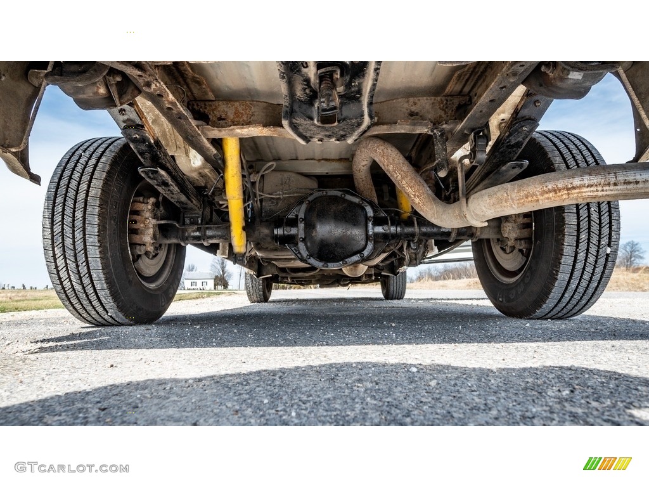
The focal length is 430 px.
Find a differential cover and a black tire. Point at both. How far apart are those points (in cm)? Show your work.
Differential cover: at (333, 229), depth: about 164.2 cm
Black tire: at (553, 243), depth: about 149.6 cm
Offset across the image: about 76.4 cm
Depth offset = 164.2 - 149.6 = 14.6 cm
Total distance = sqrt(offset across the image^2 + depth offset^2) = sqrt(76.4^2 + 14.6^2) = 77.8 cm
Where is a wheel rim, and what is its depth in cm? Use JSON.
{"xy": [156, 255], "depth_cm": 173.7}
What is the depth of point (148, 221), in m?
1.60
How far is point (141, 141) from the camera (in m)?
1.24
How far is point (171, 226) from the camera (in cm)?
171.3
